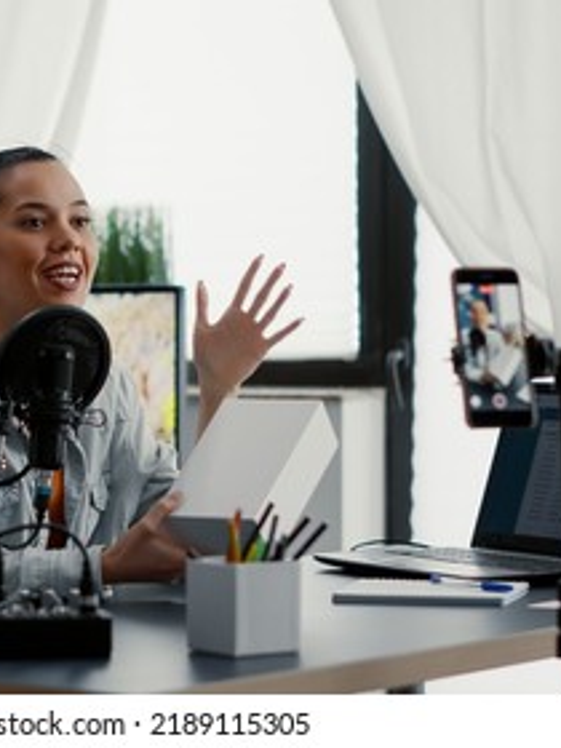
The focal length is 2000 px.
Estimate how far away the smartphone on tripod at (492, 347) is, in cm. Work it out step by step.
Edge pixels: (482, 266), (497, 427)
Real span ≈ 16.6 cm
Span in the image = sqrt((497 - 482)^2 + (427 - 266)^2) = 162 px
Distance from the camera = focal length * real span / span in the image = 2000 * 16.6 / 162 = 204.9 cm
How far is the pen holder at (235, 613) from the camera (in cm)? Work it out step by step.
Edge pixels: (184, 609), (301, 608)
Real span ≈ 11.1 cm
Span in the image = sqrt((301 - 184)^2 + (609 - 608)^2) = 117 px
Distance from the camera = focal length * real span / span in the image = 2000 * 11.1 / 117 = 189.7 cm
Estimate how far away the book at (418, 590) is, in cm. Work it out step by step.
Edge pixels: (333, 592), (527, 592)
Real span ≈ 22.7 cm
Span in the image = 527 - 333 = 194 px
Distance from the camera = focal length * real span / span in the image = 2000 * 22.7 / 194 = 234.0 cm
